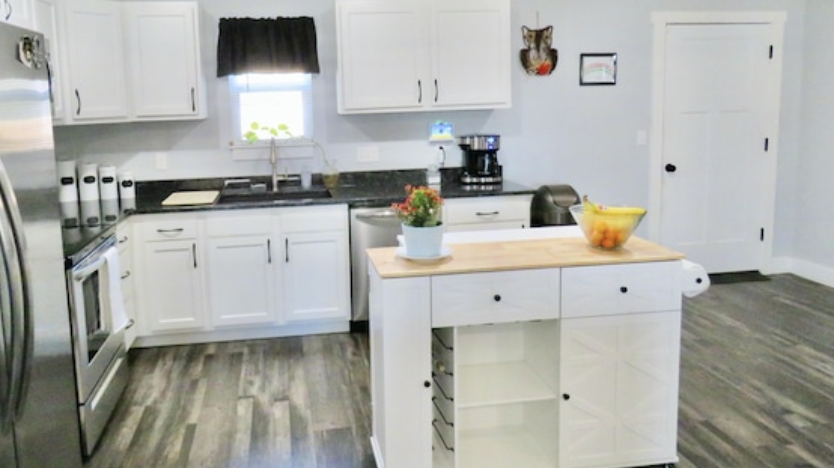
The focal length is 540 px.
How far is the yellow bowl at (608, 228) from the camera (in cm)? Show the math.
Opposite edges: (569, 208), (643, 218)
True span ≈ 28.6 cm
Span in pixels = √((643 - 569)² + (218 - 208)²) = 75 px
Distance = focal length · true span / span in pixels = 540 · 28.6 / 75 = 205.9 cm
